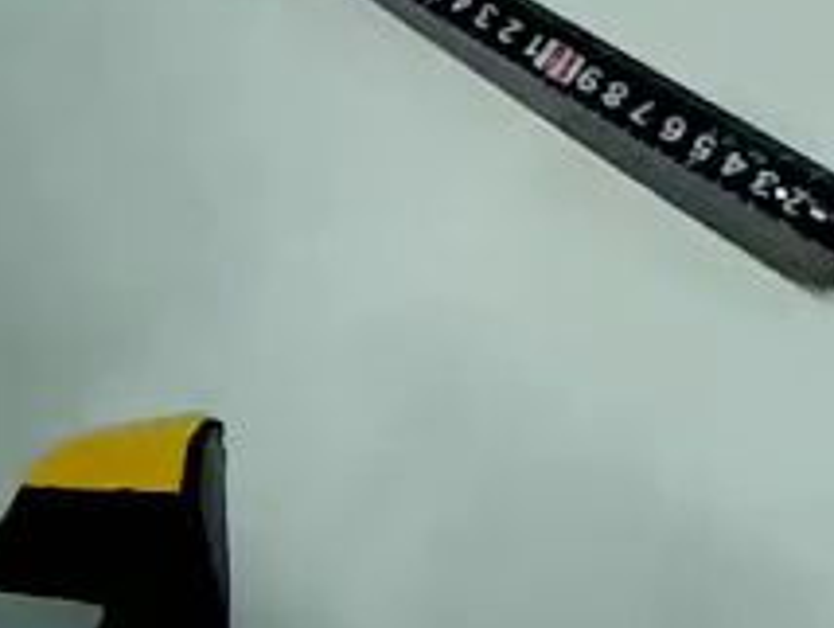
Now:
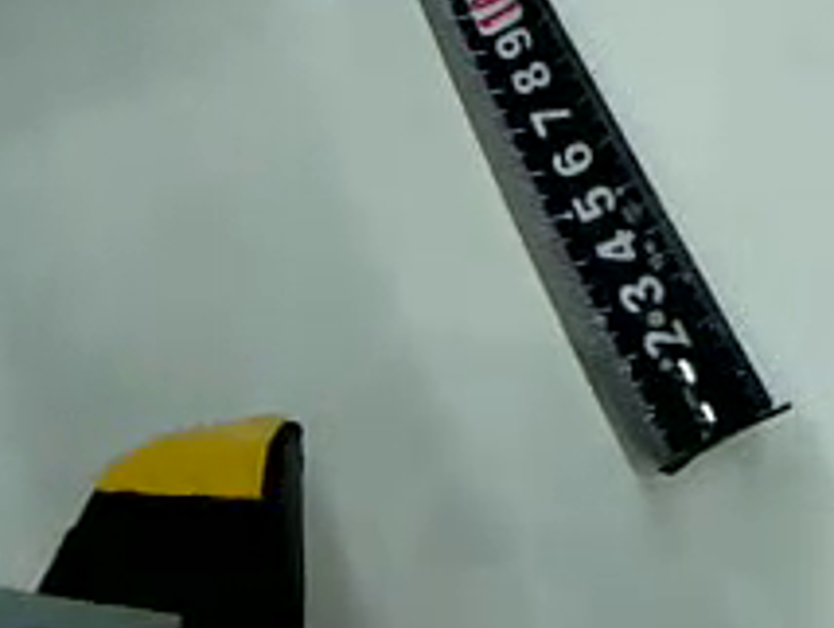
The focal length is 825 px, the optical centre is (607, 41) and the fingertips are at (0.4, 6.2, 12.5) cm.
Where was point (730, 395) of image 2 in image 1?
out of view
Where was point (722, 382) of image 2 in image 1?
out of view
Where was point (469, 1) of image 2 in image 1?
[542, 68]
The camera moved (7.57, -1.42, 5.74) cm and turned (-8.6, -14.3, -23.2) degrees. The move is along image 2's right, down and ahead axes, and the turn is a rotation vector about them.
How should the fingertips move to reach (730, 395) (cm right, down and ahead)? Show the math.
Same point in image 1: out of view, so can't triangulate
Depth by eye ≈ 13.8 cm
Right of the camera ≈ 2.2 cm
Down from the camera ≈ 6.4 cm
Offset = (right, down, depth) − fingertips = (2.2, 6.4, 13.8) − (0.4, 6.2, 12.5) = (1.8, 0.2, 1.3) cm
Would the fingertips close on that exact spot? maybe
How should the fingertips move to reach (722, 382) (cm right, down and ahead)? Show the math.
Same point in image 1: out of view, so can't triangulate
Depth by eye ≈ 13.9 cm
Right of the camera ≈ 2.1 cm
Down from the camera ≈ 6.2 cm
Offset = (right, down, depth) − fingertips = (2.1, 6.2, 13.9) − (0.4, 6.2, 12.5) = (1.7, 0.0, 1.4) cm
Would the fingertips close on that exact spot? maybe
